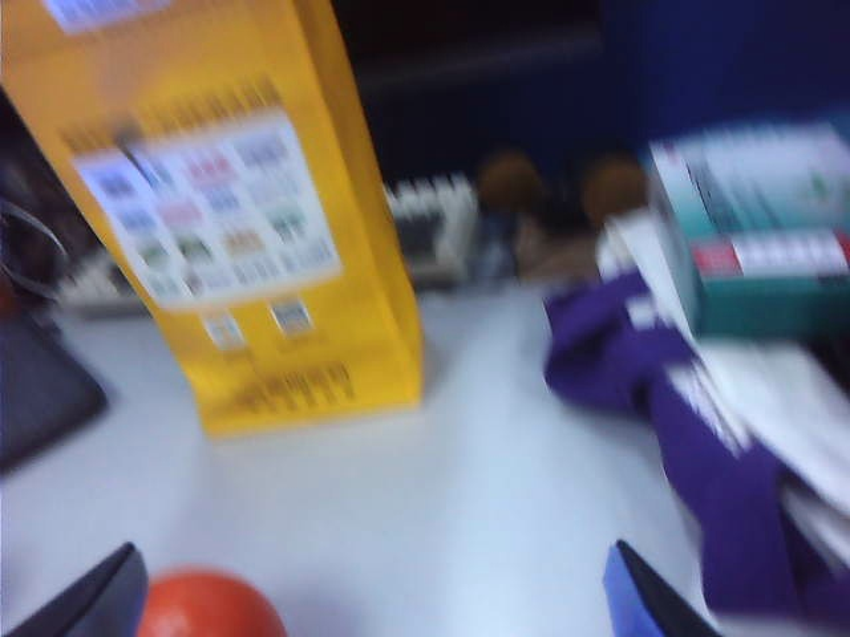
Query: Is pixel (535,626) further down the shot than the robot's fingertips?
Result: yes
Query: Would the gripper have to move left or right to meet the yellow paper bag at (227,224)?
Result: left
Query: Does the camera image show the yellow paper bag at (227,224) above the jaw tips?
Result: yes
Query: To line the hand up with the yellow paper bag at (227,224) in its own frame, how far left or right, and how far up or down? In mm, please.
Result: left 102 millimetres / down 42 millimetres
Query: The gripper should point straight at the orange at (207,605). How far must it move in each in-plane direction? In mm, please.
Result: left 72 millimetres / down 118 millimetres
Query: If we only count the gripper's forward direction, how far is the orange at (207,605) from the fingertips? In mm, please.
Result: 66 millimetres
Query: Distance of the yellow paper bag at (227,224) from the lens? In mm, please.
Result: 315 millimetres
